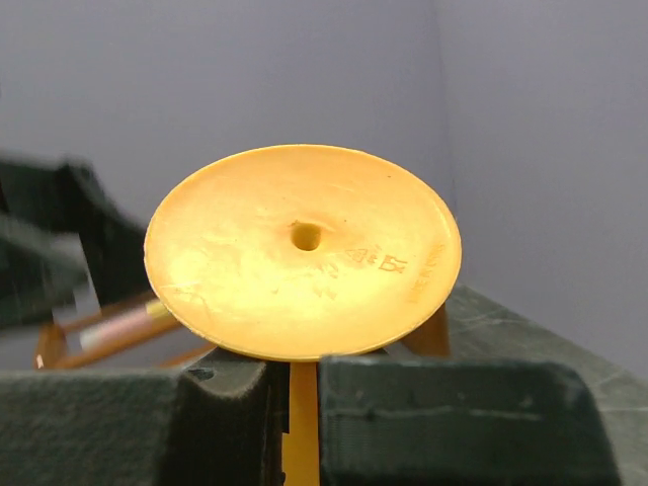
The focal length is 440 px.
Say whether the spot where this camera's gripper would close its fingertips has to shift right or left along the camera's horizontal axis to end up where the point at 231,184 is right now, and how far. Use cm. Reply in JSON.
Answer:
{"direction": "left", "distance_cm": 2.1}

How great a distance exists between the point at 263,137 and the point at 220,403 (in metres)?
0.66

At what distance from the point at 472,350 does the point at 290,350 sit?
74.5 centimetres

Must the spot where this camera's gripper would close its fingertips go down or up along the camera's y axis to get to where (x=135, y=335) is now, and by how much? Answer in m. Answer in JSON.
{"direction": "down", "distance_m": 0.083}

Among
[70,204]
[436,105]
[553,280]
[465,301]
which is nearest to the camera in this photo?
[70,204]

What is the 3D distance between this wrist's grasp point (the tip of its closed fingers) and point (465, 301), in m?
0.80

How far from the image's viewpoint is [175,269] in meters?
0.10

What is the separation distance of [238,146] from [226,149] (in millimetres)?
19

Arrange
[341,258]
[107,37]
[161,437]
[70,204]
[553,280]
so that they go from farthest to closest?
[553,280] > [107,37] > [70,204] > [341,258] > [161,437]

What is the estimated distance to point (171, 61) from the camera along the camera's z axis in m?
0.59

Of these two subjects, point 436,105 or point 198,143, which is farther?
point 436,105

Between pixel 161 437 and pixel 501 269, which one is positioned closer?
pixel 161 437

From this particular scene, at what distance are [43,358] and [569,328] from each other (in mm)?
759

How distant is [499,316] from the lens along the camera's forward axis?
2.700 feet

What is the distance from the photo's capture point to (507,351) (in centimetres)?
74.0

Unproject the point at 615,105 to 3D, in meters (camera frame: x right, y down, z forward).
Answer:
(0.365, -0.172, 0.540)

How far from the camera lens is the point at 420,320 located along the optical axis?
0.09 meters

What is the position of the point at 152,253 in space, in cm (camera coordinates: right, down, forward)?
(-3.9, 0.2, 10.0)

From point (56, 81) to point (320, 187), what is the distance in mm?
563

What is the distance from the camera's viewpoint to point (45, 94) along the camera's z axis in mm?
538

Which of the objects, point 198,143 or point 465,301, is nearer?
point 198,143

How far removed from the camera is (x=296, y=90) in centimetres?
67.4

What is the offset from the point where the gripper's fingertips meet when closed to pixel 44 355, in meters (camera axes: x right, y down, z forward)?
(-0.301, 0.105, 0.329)

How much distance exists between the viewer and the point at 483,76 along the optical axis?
70.6 cm

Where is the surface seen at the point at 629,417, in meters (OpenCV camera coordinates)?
(0.413, 0.236, 0.584)

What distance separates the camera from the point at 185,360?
64.4cm

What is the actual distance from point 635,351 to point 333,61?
631 millimetres
